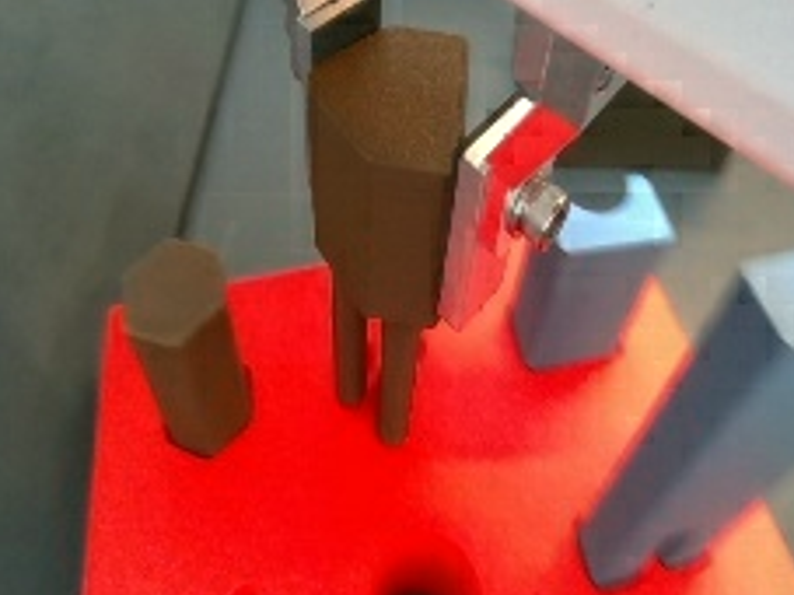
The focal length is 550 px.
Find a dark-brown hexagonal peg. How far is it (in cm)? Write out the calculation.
Position in the image: (180, 327)
Opposite edges: (140, 358), (233, 337)
Span in the image = √((233 - 140)² + (358 - 337)²) = 95 px
Physical span ≈ 2.7 cm
Depth = focal length × physical span / span in the image = 550 × 2.7 / 95 = 15.6 cm
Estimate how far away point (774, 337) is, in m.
0.097
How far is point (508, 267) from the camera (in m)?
0.238
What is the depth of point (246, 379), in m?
0.206
